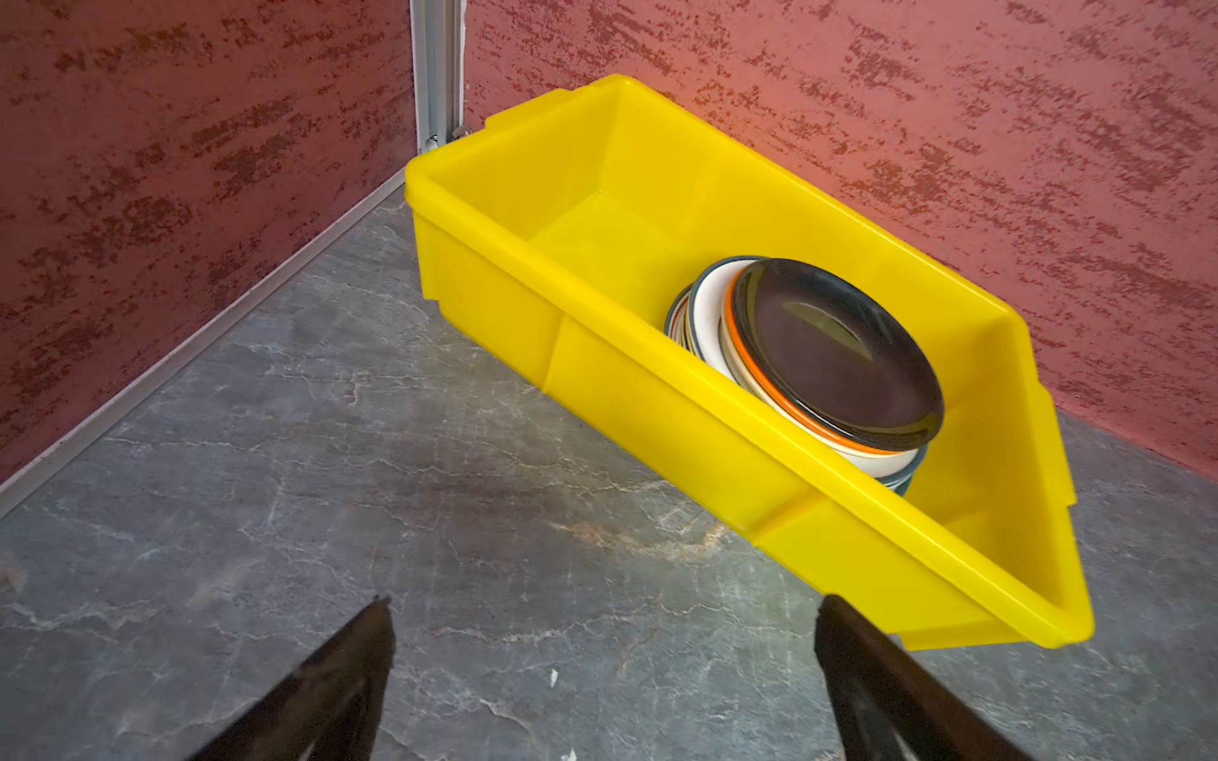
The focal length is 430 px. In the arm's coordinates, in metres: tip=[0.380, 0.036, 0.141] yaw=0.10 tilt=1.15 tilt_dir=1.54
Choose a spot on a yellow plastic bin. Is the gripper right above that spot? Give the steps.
Yellow plastic bin: pixel (581, 207)
Going straight down, the gripper lands at: (520, 685)
Gap right in the picture ≈ 0.017 m
Gap up in the picture ≈ 0.343 m
Picture right, in the arm's axes = (cos(yaw), sin(yaw)) = (cos(0.10), sin(0.10)) = (0.995, 0.100)
Picture up, in the arm's axes = (-sin(yaw), cos(yaw)) = (-0.100, 0.995)
Move = gap right · picture right + gap up · picture up = 0.017 · (0.995, 0.100) + 0.343 · (-0.100, 0.995) = (-0.017, 0.343) m
New position = tip + move = (0.380, 0.036) + (-0.017, 0.343) = (0.363, 0.379) m
Length of the move = √((-0.017)² + 0.343²) = 0.343 m
Lined up (within 0.02 m)? 0.343 ≥ 0.02, so no
